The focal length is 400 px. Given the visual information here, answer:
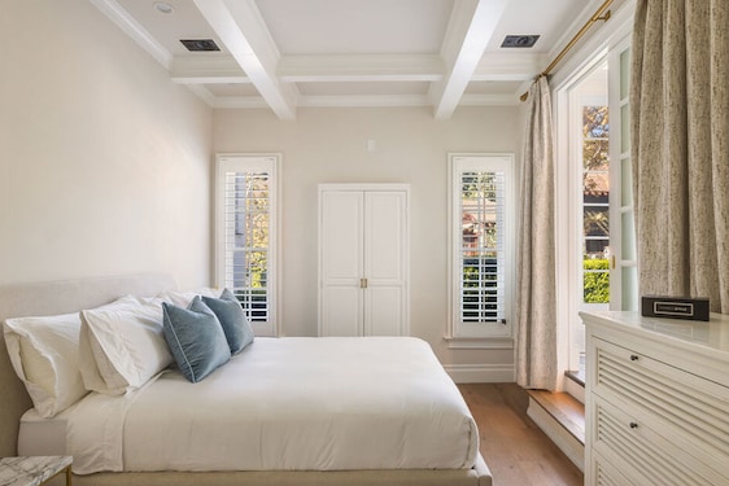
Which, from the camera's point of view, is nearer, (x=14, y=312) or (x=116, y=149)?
(x=14, y=312)

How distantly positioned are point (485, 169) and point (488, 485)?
118 inches

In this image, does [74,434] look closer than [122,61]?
Yes

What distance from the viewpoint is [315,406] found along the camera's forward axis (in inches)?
67.1

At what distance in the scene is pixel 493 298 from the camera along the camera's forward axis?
3.85 meters

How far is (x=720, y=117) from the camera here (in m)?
1.31

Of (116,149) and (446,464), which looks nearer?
(446,464)

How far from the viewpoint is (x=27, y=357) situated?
5.40 ft

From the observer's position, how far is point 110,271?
8.38ft

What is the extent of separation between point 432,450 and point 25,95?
249cm

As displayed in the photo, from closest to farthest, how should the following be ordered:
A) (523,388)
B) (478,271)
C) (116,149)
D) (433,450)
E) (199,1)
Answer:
(433,450) → (199,1) → (116,149) → (523,388) → (478,271)

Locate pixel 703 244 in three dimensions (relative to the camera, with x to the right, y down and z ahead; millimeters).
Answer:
(1239, 5, 1392)

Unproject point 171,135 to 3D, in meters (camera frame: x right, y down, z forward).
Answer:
(-1.56, -0.87, 3.32)

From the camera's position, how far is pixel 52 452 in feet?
5.39

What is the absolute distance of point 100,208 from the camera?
2479 millimetres

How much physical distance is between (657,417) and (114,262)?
114 inches

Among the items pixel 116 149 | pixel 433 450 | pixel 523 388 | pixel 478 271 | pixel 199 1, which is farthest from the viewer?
pixel 478 271

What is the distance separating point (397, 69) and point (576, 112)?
1.44 meters

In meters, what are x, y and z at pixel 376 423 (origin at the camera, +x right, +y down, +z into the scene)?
(0.06, 0.77, 1.65)

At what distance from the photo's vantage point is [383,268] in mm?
3809

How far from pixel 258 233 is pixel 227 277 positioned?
1.79 feet

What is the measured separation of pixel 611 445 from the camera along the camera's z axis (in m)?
1.29

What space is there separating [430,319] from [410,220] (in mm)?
1013
